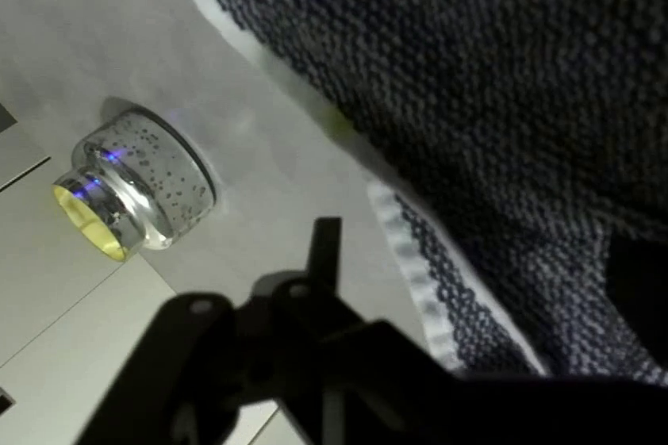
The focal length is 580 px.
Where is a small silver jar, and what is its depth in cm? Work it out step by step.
Pixel: (132, 192)
Endpoints: (88, 136), (176, 239)
Size in pixels = sqrt((176 - 88)^2 + (239 - 136)^2) = 135 px
Actual size: about 7.8 cm
Distance = focal length * actual size / size in pixels = 580 * 7.8 / 135 = 33.5 cm
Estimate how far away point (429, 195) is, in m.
0.20
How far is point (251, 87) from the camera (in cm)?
26.5
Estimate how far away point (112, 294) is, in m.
1.76
